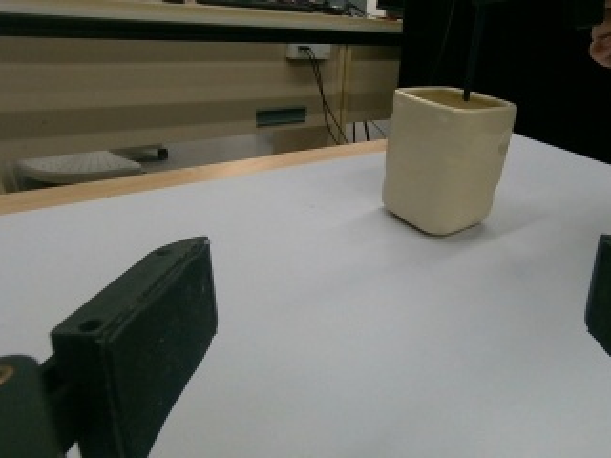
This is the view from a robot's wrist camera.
Relative to the camera, the cream square ceramic cup @ (451, 132) sits at a depth of 12 inches.
The physical width of the cream square ceramic cup @ (451, 132) comes out to 4 inches.
